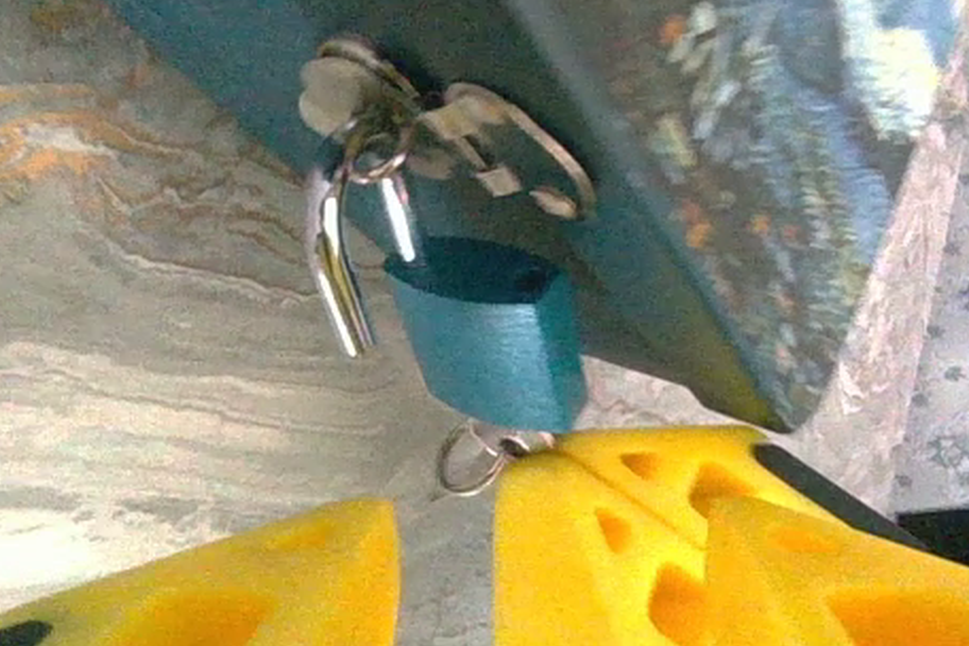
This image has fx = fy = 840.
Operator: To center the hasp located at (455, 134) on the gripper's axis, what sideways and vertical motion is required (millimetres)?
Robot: You'd move 10mm to the left and 44mm up.
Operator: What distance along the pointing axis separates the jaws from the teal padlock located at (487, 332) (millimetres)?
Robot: About 17mm, forward only.
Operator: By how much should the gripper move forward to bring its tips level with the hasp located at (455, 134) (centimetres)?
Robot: About 1.2cm.
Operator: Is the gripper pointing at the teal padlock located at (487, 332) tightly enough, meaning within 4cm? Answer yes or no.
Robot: yes
